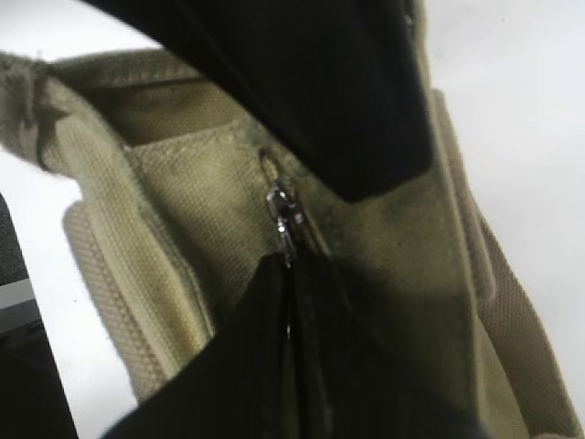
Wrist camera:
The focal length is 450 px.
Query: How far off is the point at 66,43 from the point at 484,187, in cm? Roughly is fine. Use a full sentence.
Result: The point at 484,187 and the point at 66,43 are 31 cm apart.
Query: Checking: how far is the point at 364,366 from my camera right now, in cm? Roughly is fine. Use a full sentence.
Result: The z-distance from the camera to the point at 364,366 is 7 cm.
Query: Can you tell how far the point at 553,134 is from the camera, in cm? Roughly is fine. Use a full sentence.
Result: Looking through the camera, the point at 553,134 is about 29 cm away.
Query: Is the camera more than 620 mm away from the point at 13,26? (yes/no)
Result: no
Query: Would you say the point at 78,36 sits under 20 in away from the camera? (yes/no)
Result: yes
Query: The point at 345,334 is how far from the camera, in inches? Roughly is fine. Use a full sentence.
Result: Relative to the camera, the point at 345,334 sits at a depth of 3 in.
